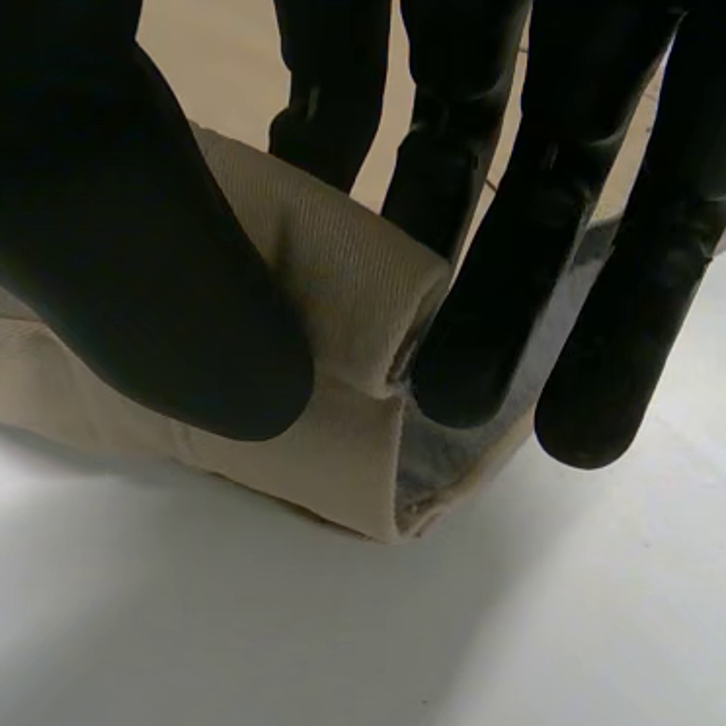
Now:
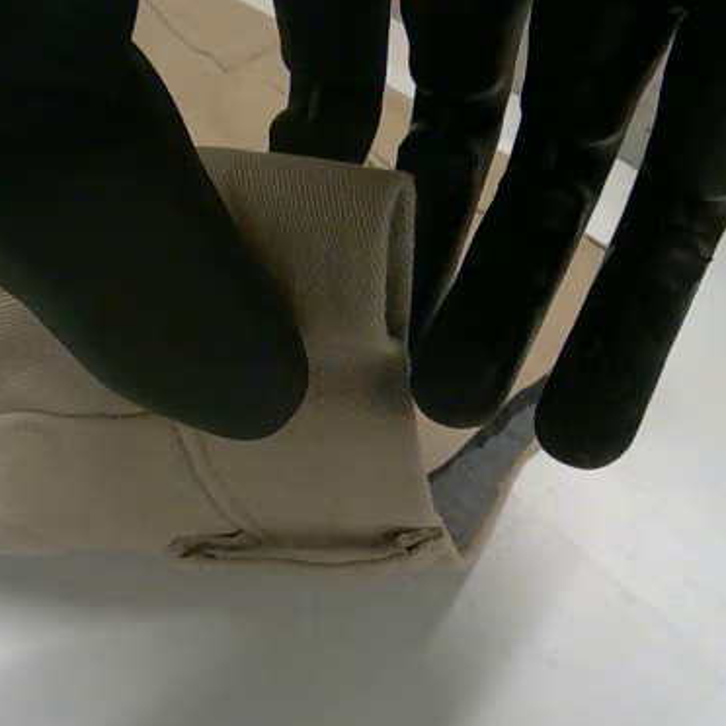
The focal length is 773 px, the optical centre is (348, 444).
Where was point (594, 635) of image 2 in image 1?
[689, 520]
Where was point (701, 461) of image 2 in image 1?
out of view
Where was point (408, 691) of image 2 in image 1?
[488, 557]
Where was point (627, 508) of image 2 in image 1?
out of view
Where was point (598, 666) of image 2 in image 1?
[693, 552]
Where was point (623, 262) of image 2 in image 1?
on the gripper
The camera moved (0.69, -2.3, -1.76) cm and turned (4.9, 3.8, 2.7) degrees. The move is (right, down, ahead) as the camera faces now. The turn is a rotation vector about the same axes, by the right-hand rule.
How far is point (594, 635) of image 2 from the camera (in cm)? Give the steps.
Same point in image 1: (689, 520)
Lens distortion: small
Corrected for the turn = (689, 520) rotated by (-4.9, -3.8, -2.7) degrees = (637, 570)
Parallax in y = 570 − 635 = -65 px
Pixels from centre = 570 − 444 = 126 px
Depth = (focal length × move down − pixels from centre × move ahead) ÷ parallax = (773 × (-2.3) − 126 × (-1.76)) ÷ (-65) = (-1777.9 − (-221.76)) ÷ (-65) = -1556.14 ÷ (-65) = 23.9 cm
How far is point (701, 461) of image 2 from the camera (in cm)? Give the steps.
Same point in image 1: out of view, so can't triangulate
Depth by eye ≈ 34.0 cm
